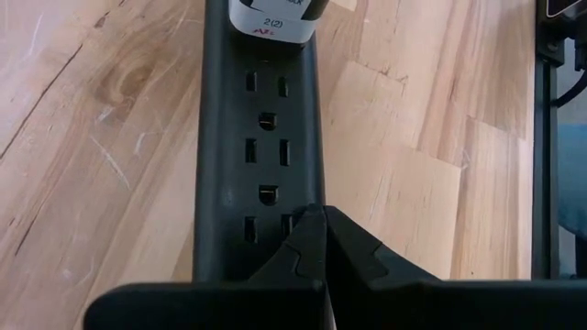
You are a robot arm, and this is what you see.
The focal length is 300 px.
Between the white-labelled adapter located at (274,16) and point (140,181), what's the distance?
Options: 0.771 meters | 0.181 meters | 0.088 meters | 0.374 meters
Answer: 0.088 meters
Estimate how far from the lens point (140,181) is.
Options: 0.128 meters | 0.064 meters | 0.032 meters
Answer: 0.128 meters
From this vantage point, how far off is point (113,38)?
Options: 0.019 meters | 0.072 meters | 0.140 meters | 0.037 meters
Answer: 0.140 meters
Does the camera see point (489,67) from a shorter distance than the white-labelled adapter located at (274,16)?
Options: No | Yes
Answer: No
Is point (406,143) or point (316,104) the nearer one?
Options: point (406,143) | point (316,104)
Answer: point (316,104)
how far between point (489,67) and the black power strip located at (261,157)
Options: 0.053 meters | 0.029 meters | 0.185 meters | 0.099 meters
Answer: 0.185 meters
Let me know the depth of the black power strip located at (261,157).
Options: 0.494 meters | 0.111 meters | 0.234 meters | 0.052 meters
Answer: 0.111 meters
